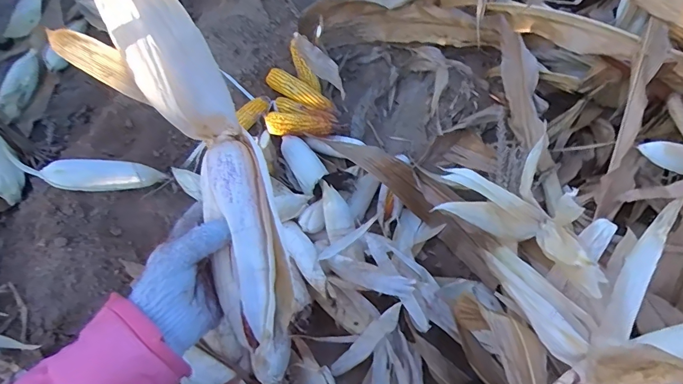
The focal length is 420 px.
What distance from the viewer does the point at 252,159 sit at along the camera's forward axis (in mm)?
418

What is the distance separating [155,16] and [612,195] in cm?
64.2

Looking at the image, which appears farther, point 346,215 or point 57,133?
point 57,133

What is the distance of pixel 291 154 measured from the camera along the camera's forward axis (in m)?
0.984

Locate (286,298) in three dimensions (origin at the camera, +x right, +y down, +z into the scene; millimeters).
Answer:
(-52, 101, 401)

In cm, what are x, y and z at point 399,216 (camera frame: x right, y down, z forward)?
(12.5, 5.2, 91.4)

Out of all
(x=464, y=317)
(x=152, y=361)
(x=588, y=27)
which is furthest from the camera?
(x=588, y=27)

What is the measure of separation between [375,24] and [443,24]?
214mm

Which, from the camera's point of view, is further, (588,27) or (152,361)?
(588,27)

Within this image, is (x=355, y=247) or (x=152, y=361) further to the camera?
(x=355, y=247)

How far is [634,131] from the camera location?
2.058 feet

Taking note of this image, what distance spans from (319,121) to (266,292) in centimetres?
62.9

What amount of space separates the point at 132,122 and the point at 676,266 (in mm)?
1066

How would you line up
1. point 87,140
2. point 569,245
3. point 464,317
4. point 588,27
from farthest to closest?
point 87,140 → point 588,27 → point 464,317 → point 569,245

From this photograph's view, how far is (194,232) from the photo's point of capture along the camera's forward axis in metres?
0.367

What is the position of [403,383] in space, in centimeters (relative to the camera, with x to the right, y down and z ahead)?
(11.0, 33.7, 74.6)

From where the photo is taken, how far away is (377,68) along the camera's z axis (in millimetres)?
1183

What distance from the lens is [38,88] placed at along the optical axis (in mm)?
1120

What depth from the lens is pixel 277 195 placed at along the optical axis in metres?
0.851

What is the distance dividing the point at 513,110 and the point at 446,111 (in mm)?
289

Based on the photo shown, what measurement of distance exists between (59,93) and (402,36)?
36.23 inches

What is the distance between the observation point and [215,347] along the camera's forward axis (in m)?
0.715

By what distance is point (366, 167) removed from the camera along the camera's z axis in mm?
875
